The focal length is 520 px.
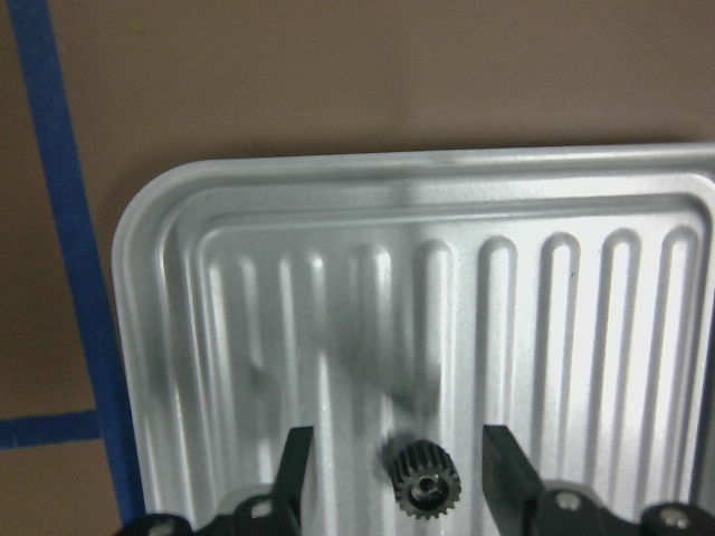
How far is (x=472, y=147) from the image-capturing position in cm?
15.7

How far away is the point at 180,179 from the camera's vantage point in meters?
0.140

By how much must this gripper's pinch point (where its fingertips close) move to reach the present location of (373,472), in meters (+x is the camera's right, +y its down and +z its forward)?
(-0.007, 0.011, 0.015)

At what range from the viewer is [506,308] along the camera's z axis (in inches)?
6.57

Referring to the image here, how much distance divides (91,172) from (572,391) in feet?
0.544

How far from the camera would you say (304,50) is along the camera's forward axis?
14.5 cm

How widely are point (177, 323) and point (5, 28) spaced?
9.0cm

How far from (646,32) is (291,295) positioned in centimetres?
13.3

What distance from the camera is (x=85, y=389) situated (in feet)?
0.521

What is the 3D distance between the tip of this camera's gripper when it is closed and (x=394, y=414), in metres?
0.014

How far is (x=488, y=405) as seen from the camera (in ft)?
0.571

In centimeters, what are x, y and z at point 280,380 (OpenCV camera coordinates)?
(-2.5, 3.5, 16.4)

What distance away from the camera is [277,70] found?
145 millimetres

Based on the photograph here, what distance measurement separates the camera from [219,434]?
16.6 centimetres

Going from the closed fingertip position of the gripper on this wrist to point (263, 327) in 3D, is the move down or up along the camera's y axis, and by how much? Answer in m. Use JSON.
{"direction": "up", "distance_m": 0.039}

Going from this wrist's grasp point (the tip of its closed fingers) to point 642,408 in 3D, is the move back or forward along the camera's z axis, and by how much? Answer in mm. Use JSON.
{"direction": "forward", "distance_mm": 21}

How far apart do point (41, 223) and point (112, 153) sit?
2.9 cm

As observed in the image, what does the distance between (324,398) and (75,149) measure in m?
0.103

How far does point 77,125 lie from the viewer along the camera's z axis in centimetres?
14.3

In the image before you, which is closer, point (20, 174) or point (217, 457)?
point (20, 174)

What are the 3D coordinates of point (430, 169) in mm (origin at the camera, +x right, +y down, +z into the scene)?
(21, -29, 152)

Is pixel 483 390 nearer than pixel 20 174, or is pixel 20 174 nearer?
pixel 20 174

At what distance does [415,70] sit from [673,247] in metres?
0.102

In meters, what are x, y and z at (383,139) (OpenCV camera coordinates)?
(0.007, -0.038, 0.153)
